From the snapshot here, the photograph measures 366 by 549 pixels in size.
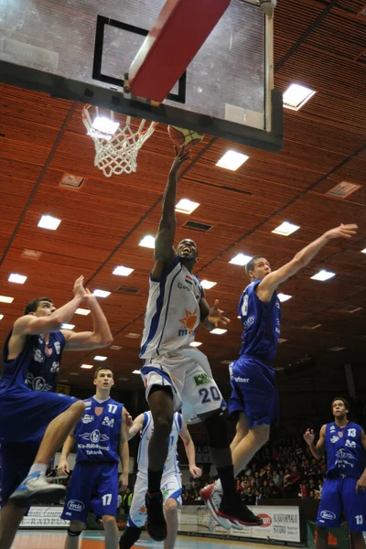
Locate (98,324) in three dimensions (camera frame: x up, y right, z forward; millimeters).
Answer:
(-477, -810, 5703)

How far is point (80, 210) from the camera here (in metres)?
11.4

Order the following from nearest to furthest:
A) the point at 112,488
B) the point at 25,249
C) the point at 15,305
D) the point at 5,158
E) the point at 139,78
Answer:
the point at 139,78
the point at 112,488
the point at 5,158
the point at 25,249
the point at 15,305

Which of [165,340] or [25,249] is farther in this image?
[25,249]

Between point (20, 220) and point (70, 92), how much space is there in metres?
7.79

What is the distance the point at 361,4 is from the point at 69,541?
6904 millimetres

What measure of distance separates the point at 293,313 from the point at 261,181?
753 cm

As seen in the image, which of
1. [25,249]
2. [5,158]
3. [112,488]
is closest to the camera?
[112,488]

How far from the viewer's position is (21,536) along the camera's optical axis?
14.3 metres

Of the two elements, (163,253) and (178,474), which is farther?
(178,474)

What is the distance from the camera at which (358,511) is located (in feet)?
26.4

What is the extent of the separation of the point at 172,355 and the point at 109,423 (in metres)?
3.59

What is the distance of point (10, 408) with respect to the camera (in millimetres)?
4594

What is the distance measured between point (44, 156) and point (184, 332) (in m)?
6.09

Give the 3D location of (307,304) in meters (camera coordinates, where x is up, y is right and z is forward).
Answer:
(-0.81, 3.41, 16.25)

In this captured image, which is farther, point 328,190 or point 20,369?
point 328,190

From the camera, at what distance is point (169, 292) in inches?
180

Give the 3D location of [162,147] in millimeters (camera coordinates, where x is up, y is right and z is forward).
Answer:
(2004, -325, 9422)

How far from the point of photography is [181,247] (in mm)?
4820

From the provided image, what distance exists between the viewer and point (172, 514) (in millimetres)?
6898

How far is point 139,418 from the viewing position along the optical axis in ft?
27.2

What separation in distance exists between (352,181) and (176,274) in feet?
22.1

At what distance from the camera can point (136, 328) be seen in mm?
18766
